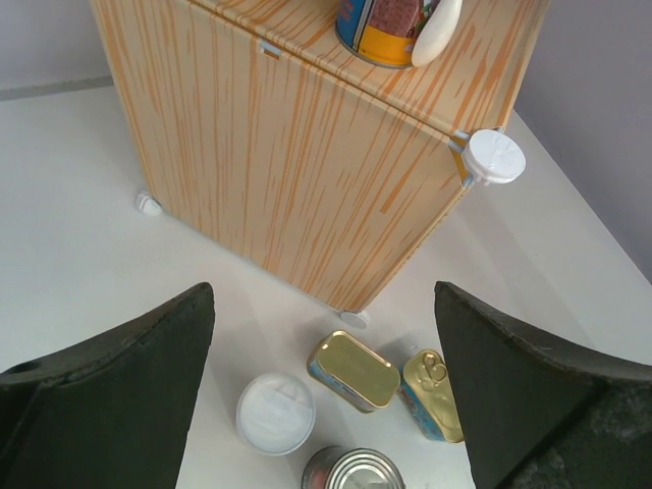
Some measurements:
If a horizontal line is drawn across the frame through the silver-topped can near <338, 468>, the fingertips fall above it.
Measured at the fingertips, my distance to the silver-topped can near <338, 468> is 252 millimeters.
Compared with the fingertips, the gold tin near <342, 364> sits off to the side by 18 millimeters to the right.
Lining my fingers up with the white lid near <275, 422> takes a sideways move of 42 millimeters to the left.
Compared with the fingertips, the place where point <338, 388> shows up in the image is lower.
